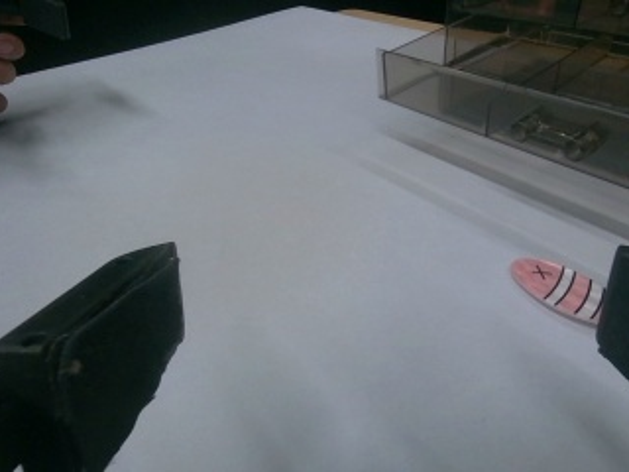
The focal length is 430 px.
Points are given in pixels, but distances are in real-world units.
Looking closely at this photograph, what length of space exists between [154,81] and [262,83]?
11.9 centimetres

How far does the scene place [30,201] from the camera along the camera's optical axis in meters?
0.281

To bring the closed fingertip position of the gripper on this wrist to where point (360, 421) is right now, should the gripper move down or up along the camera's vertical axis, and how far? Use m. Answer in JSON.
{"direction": "down", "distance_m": 0.056}

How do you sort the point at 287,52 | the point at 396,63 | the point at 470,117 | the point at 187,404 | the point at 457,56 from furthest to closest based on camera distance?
the point at 287,52 → the point at 457,56 → the point at 396,63 → the point at 470,117 → the point at 187,404

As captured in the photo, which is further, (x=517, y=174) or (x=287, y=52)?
(x=287, y=52)

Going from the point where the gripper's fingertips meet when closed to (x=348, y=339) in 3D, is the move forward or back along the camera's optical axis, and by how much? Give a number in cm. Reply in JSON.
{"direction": "forward", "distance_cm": 5.7}

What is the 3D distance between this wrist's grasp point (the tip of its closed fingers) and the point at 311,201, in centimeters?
13.8

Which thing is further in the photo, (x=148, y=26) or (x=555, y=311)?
(x=148, y=26)

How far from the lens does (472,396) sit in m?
0.144

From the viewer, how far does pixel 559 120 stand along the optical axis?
17.6cm

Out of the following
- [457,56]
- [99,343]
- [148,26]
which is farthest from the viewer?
[148,26]

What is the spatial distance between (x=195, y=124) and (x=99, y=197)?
0.104 m

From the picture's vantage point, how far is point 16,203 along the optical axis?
0.922 feet

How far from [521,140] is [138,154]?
0.839 feet

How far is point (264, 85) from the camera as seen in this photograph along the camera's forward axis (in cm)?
40.1

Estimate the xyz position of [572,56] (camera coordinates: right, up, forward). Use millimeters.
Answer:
(140, 97, 220)

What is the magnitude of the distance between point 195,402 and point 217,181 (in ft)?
0.496

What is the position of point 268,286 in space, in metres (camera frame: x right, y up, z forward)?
(-0.021, -0.023, 0.198)

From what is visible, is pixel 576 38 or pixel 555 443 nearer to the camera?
pixel 555 443

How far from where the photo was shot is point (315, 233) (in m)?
0.223

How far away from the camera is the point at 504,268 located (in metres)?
0.188

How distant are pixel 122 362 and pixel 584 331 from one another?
161 millimetres

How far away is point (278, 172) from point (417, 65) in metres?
0.106

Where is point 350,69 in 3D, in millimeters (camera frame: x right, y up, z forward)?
(36, 160, 410)

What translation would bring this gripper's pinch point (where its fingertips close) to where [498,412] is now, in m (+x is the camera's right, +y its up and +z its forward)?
(0.044, -0.052, 0.027)

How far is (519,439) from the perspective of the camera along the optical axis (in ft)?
0.427

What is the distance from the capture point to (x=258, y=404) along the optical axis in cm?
15.2
